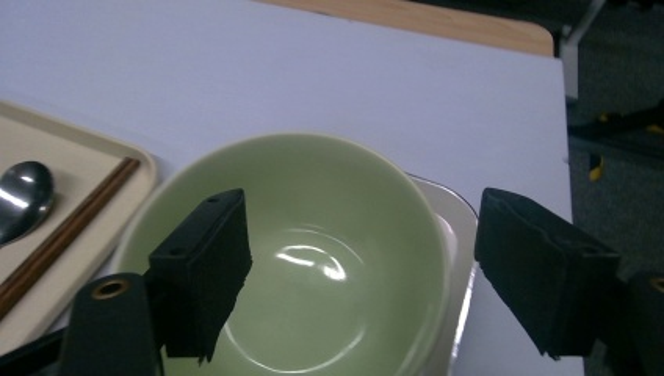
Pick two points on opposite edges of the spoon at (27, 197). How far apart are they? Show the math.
Physical size ≈ 4.3 cm
Endpoints: (27, 162), (27, 232)
Apparent size = 232 - 162 = 70 px
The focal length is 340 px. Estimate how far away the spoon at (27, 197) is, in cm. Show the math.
Distance from the camera = focal length * physical size / apparent size = 340 * 4.3 / 70 = 20.9 cm
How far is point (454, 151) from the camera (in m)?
0.243
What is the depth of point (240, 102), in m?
0.271
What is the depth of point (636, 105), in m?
1.249
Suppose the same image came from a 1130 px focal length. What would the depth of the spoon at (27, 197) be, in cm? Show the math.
Distance from the camera = focal length * physical size / apparent size = 1130 * 4.3 / 70 = 69.4 cm
